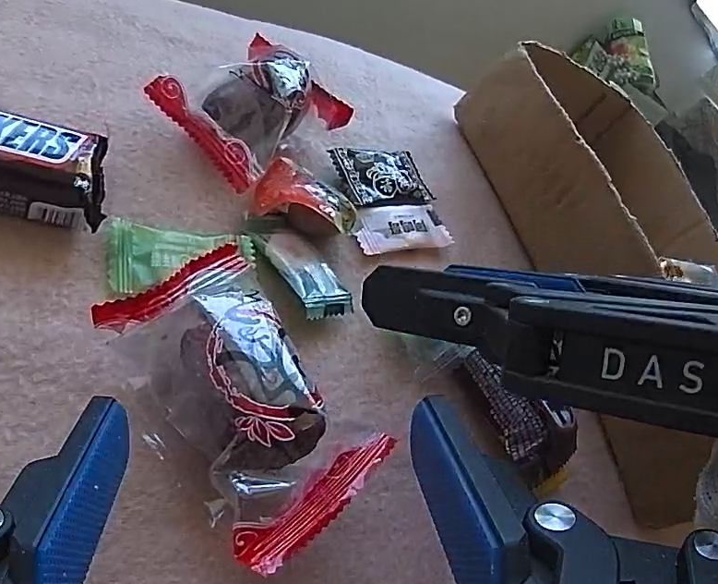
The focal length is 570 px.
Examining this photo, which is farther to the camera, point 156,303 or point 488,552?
point 156,303

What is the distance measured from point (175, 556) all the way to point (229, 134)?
0.137 m

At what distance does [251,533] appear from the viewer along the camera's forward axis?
0.407ft

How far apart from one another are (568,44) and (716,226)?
507 mm

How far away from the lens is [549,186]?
0.266 meters

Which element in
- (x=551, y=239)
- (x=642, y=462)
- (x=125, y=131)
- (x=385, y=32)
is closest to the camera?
(x=125, y=131)

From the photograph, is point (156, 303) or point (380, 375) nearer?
point (156, 303)

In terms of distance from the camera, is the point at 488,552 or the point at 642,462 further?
the point at 642,462

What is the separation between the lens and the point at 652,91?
84.6 cm

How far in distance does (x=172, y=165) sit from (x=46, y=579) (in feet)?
0.504

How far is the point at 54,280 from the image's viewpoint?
145mm

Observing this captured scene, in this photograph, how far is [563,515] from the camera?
0.081 metres

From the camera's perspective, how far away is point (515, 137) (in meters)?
0.279

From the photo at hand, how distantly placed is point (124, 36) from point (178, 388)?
0.160m

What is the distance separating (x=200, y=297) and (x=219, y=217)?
57mm

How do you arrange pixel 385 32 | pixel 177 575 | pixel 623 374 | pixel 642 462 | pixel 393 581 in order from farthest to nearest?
pixel 385 32 > pixel 642 462 > pixel 393 581 > pixel 177 575 > pixel 623 374

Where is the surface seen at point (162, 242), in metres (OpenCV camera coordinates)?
(-0.061, -0.015, 0.168)

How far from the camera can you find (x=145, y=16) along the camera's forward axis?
22.2 centimetres

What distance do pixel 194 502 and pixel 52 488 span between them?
0.212ft

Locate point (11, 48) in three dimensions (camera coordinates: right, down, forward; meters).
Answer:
(-0.129, -0.093, 0.171)

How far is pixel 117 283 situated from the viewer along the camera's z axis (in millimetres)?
156

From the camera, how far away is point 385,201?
0.775 ft

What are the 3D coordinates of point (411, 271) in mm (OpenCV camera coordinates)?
(15, -6, 163)
